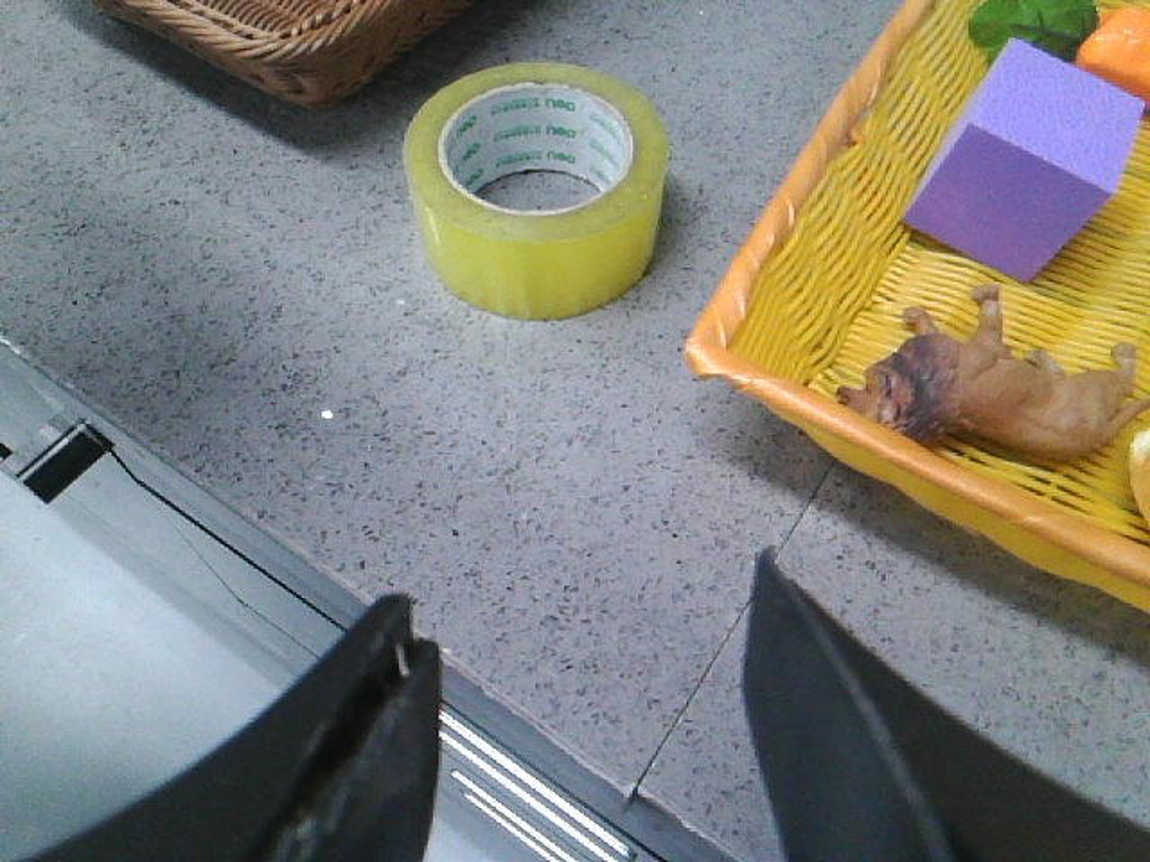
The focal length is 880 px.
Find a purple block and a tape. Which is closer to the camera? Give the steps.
Purple block: pixel (1032, 160), depth ≈ 33.7 cm
Tape: pixel (516, 117), depth ≈ 40.4 cm
Depths: 33.7 < 40.4
Answer: purple block
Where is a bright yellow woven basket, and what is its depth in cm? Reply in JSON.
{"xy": [809, 304], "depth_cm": 33.8}
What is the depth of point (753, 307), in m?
0.30
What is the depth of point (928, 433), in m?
0.31
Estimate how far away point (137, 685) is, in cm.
112.8
